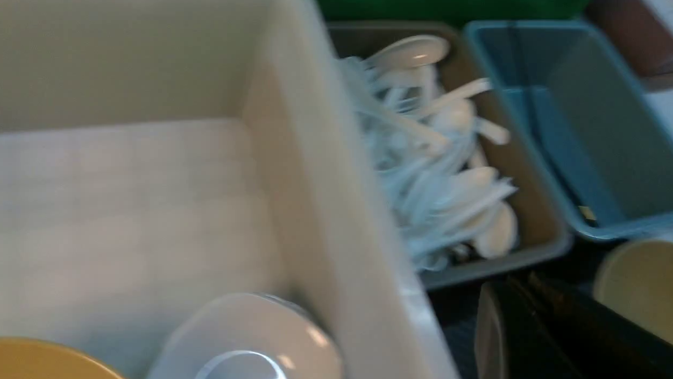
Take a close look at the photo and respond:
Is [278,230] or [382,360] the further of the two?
[278,230]

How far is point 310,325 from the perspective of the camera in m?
0.357

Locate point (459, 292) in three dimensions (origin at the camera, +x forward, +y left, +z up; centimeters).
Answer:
(47.6, -12.1, -10.1)

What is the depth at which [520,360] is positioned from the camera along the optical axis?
0.270 feet

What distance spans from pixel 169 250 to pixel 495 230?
289mm

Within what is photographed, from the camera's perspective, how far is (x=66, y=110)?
429mm

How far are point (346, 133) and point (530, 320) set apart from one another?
0.269 m

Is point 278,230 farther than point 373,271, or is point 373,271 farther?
point 278,230

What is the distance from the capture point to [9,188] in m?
0.400

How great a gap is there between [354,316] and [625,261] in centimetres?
31.2

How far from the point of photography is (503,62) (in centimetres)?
65.5

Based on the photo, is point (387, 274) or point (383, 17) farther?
point (383, 17)

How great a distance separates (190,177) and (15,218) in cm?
14.0

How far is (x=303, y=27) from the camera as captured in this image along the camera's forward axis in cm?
39.7

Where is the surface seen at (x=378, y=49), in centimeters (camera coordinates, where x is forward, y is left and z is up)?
(54.5, -4.8, 15.7)

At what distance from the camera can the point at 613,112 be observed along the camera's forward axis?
623 mm

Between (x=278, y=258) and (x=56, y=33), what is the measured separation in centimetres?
24.8

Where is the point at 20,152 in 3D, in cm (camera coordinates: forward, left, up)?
(42.0, 27.0, 3.2)

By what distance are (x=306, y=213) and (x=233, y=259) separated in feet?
0.286

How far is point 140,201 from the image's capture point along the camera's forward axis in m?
0.429

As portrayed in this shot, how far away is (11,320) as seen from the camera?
13.73 inches
